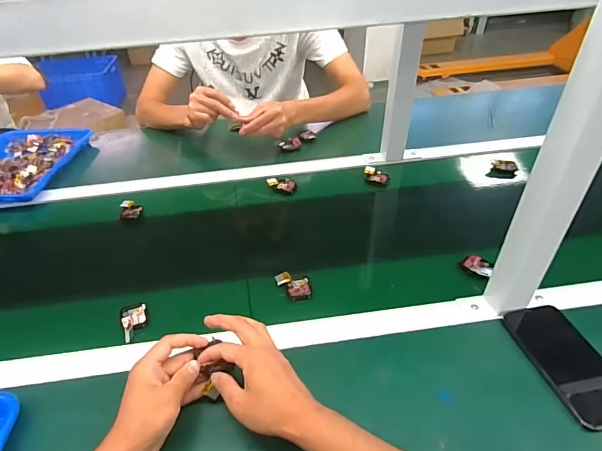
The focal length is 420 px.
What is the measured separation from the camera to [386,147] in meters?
0.888

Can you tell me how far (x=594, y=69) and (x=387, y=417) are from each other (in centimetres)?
38.9

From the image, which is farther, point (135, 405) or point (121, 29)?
point (135, 405)

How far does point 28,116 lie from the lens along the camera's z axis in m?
2.136

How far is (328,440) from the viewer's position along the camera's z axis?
368 mm

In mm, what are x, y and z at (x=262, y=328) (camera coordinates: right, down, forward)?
(-45, 118, 464)

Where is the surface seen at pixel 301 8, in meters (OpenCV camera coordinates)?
(-0.002, -0.165, 0.329)

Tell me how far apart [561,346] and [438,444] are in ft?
0.739

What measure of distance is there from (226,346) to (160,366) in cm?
7.6

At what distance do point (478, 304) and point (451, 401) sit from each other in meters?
0.168

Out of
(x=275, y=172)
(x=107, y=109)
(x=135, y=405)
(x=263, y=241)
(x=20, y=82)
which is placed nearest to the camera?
(x=135, y=405)

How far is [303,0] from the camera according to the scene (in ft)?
1.067

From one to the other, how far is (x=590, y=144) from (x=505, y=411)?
0.922 feet

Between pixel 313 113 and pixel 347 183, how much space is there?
0.244 meters

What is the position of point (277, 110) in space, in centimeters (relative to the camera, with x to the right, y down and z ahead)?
(-5.3, -23.7, 87.8)

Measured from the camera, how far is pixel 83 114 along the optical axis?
7.396ft

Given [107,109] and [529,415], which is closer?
[529,415]

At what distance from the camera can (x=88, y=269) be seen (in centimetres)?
134.0

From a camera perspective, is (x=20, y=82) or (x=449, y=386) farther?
(x=20, y=82)

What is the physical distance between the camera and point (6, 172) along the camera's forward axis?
83.4 centimetres

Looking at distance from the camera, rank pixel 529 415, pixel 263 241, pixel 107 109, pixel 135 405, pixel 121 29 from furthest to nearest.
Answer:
pixel 107 109, pixel 263 241, pixel 529 415, pixel 135 405, pixel 121 29

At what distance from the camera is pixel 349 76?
41.65 inches

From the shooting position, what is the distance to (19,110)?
2097mm
